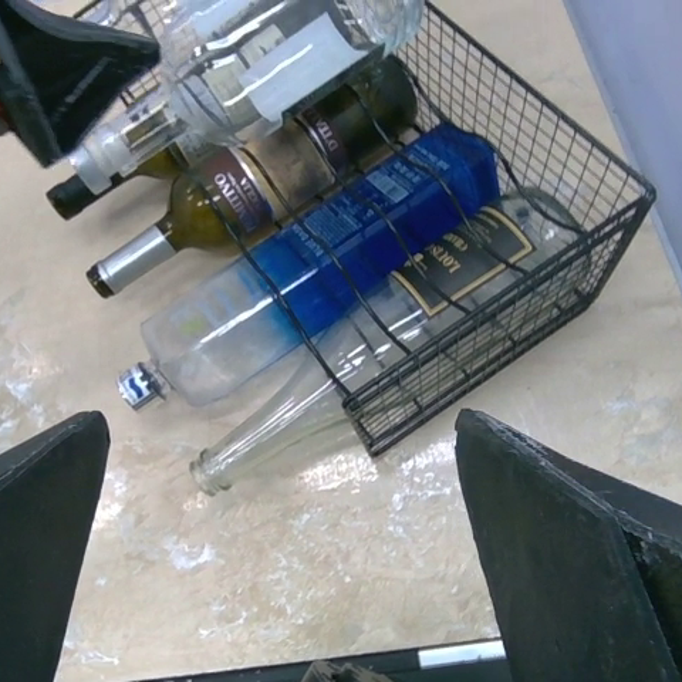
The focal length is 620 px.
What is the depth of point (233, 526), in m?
0.461
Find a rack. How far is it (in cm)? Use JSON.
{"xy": [478, 95], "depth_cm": 52.7}
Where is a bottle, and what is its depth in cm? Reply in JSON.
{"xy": [223, 333], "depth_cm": 42.7}
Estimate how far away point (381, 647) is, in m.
0.413
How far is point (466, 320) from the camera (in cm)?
31.8
